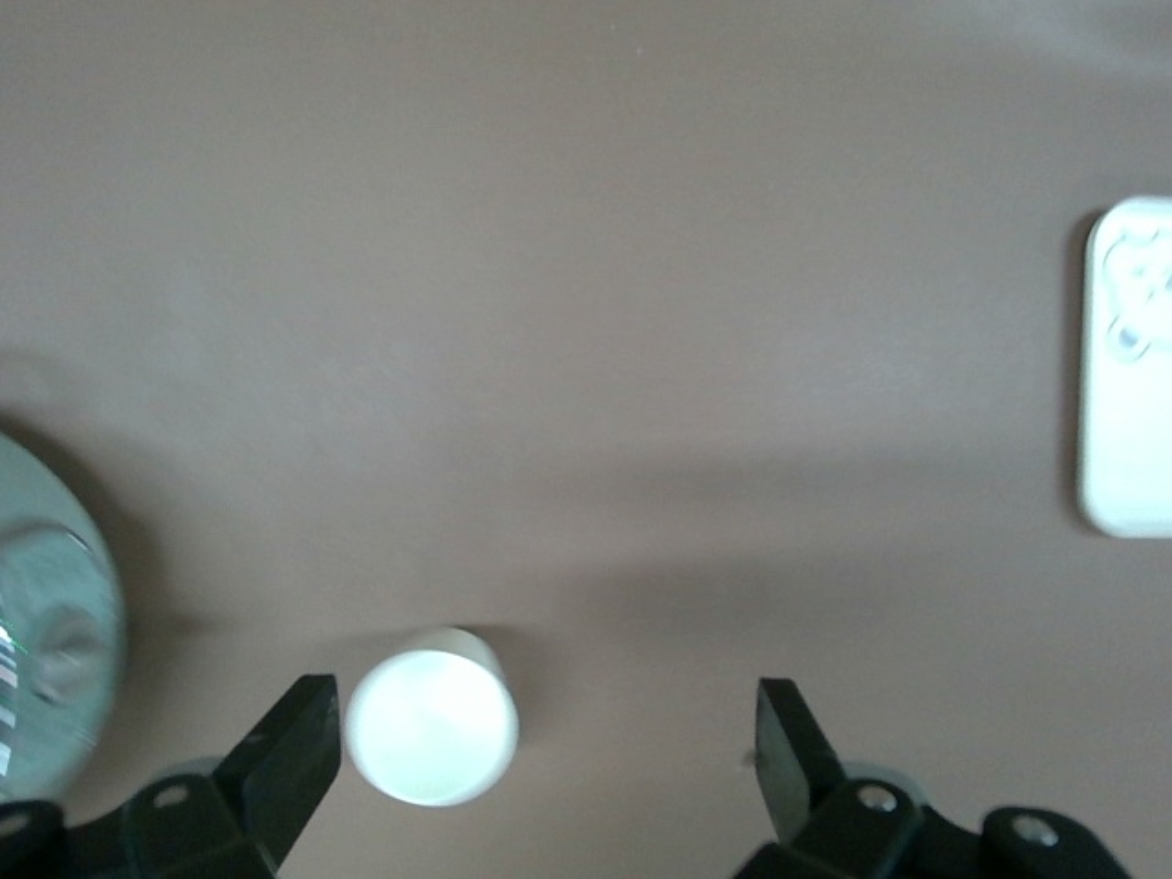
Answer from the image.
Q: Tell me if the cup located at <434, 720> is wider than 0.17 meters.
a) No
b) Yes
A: a) No
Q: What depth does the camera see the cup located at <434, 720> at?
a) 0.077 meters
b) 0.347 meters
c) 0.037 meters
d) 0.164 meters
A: b) 0.347 meters
